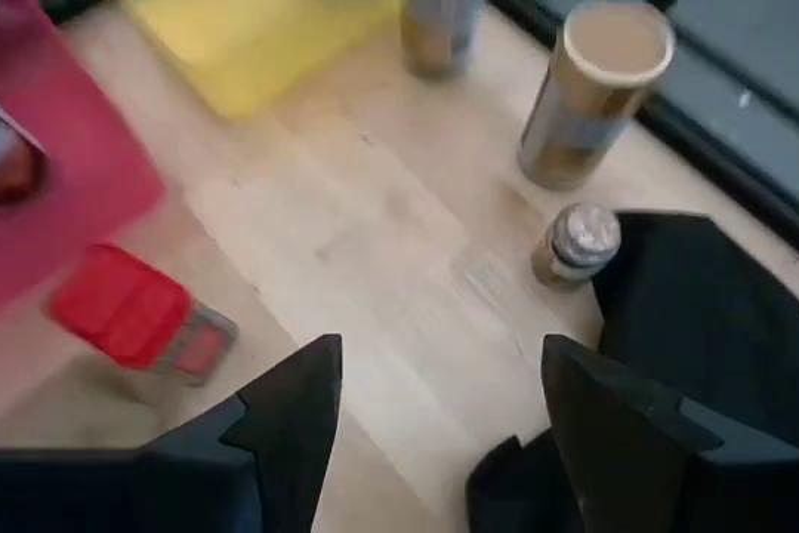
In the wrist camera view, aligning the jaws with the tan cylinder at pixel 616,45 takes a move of 0.11 metres to the right and 0.08 metres up.
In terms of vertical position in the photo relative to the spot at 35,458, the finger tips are further up.
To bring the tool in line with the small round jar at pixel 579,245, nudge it right.
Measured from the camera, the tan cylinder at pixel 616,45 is 0.25 metres away.
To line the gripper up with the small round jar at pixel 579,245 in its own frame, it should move 0.09 metres to the right and 0.03 metres down.
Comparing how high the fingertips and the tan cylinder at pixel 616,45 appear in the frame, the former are lower.
